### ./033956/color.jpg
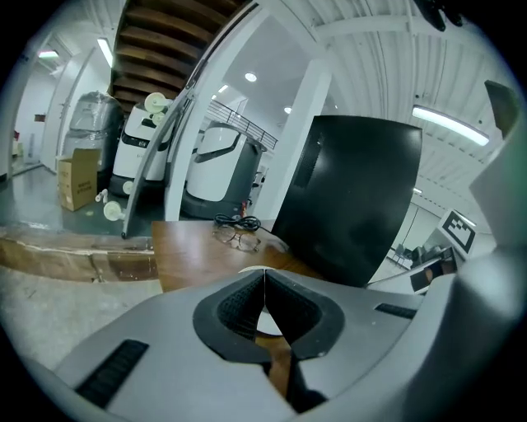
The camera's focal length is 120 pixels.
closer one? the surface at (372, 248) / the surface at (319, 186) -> surface at (372, 248)
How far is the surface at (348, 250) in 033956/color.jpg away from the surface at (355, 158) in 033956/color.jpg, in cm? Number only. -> 25.8
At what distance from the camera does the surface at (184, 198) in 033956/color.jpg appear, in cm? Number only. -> 117.1
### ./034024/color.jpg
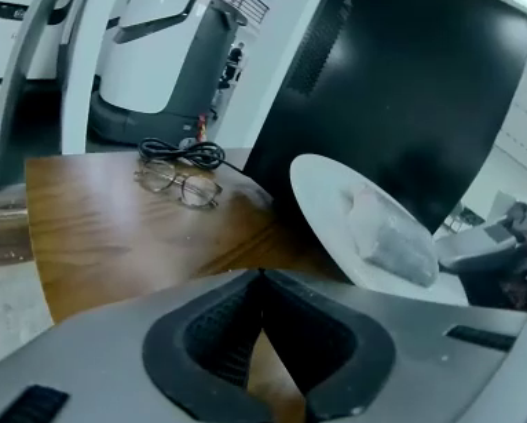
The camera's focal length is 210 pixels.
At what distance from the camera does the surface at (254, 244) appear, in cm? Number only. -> 32.4
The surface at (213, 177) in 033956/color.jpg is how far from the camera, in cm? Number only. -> 118.5
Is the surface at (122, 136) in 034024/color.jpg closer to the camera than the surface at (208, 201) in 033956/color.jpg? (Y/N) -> Y.
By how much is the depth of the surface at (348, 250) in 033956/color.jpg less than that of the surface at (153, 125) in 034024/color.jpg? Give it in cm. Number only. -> 80.1
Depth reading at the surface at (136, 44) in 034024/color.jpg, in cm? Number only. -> 78.6
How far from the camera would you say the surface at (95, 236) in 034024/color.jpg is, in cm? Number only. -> 21.1
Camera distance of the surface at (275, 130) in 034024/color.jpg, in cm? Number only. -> 38.3
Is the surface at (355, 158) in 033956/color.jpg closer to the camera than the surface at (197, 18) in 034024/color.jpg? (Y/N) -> Y.
